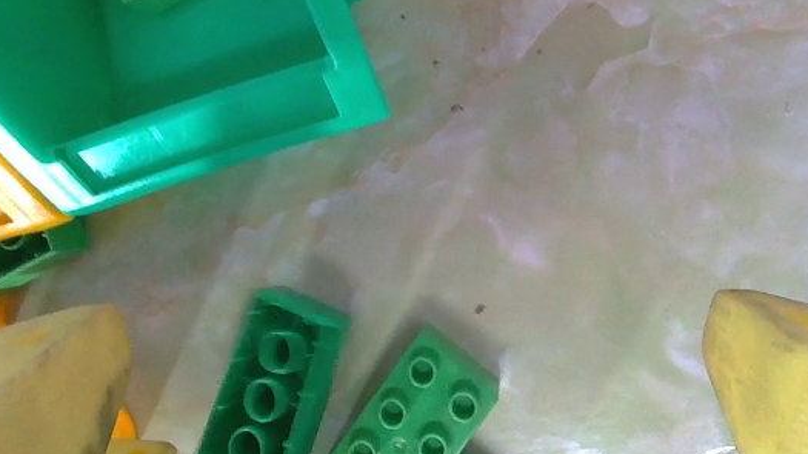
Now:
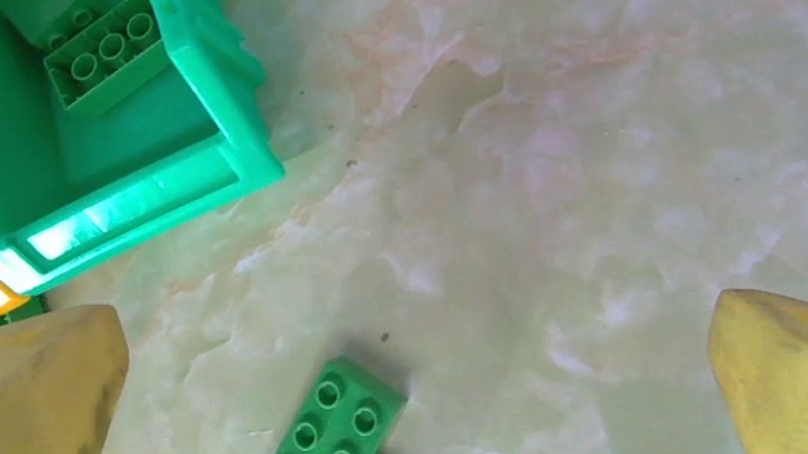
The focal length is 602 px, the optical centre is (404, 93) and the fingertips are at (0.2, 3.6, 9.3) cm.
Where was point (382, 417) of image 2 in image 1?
[481, 404]
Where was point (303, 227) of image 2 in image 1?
[394, 173]
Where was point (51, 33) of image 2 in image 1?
out of view
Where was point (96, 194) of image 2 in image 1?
[164, 111]
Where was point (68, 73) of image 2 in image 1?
out of view
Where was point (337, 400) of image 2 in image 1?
[432, 379]
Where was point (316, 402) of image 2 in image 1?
[407, 377]
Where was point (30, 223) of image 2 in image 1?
[83, 136]
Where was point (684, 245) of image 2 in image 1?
out of view
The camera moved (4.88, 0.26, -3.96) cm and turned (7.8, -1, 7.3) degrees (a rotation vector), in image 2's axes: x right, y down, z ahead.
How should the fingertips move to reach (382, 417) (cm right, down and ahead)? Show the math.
Match in image 1: (481, 404)
Lens distortion: small
Without the rotation = (481, 404) rotated by (-7.8, 1, -7.3) degrees = (547, 503)
Shift in x = 547 - 382 = 165 px
Pixels from centre = 547 - 404 = 143 px
Depth = (focal length × move right - pixels from centre × move ahead) / shift = (602 × 4.88 - 143 × (-3.96)) / 165 = (2937.76 - (-566.28)) / 165 = 3504.04 / 165 = 21.2 cm
Right of the camera = (x - centre x) × depth / focal length = (382 - 404) × 21.2 / 602 = -0.8 cm
Down from the camera = (y - centre y) × depth / focal length = (417 - 93) × 21.2 / 602 = 11.4 cm
Offset = (right, down, depth) - fingertips = (-0.8, 11.4, 21.2) - (0.2, 3.6, 9.3) = (-1.0, 7.8, 11.9) cm
Is that point where the fingertips would close? no
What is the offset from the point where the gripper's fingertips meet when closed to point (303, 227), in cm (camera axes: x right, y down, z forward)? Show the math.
Match in image 1: (394, 173)
Lens distortion: small
Without the rotation = (394, 173) rotated by (-7.8, 1, -7.3) degrees = (420, 258)
Shift in x = 420 - 303 = 117 px
Pixels from centre = 420 - 404 = 16 px
Depth = (focal length × move right - pixels from centre × move ahead) / shift = (602 × 4.88 - 16 × (-3.96)) / 117 = (2937.76 - (-63.36)) / 117 = 3001.12 / 117 = 25.7 cm
Right of the camera = (x - centre x) × depth / focal length = (303 - 404) × 25.7 / 602 = -4.3 cm
Down from the camera = (y - centre y) × depth / focal length = (227 - 93) × 25.7 / 602 = 5.7 cm
Offset = (right, down, depth) - fingertips = (-4.3, 5.7, 25.7) - (0.2, 3.6, 9.3) = (-4.5, 2.1, 16.4) cm
Is that point where the fingertips would close? no
